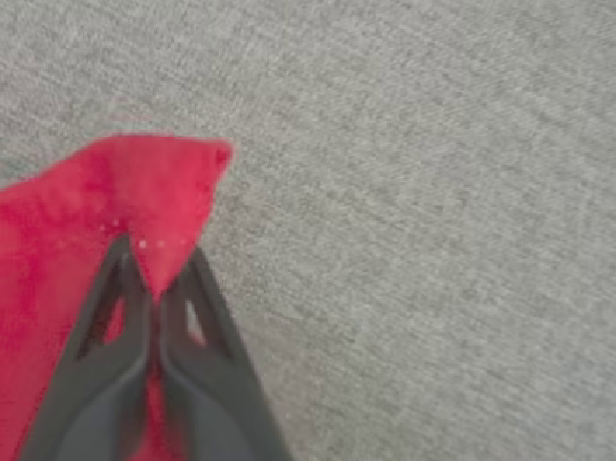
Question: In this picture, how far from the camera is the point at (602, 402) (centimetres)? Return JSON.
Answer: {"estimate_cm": 15.6}

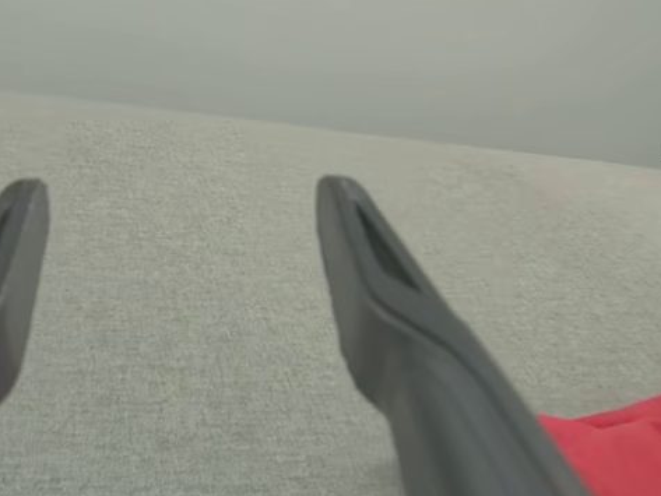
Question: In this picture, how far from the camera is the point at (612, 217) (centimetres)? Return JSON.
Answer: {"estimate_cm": 51.7}

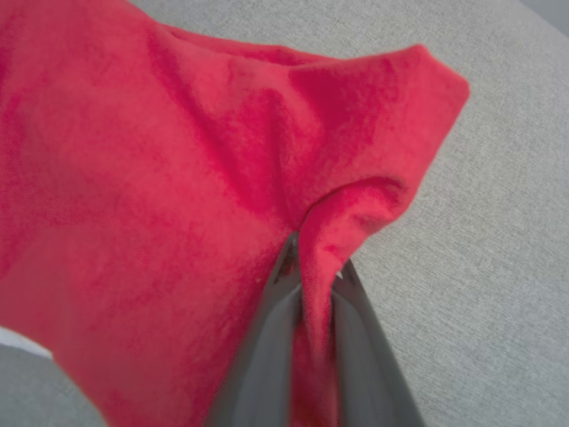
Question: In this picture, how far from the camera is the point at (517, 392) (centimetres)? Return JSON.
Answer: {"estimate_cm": 15.2}

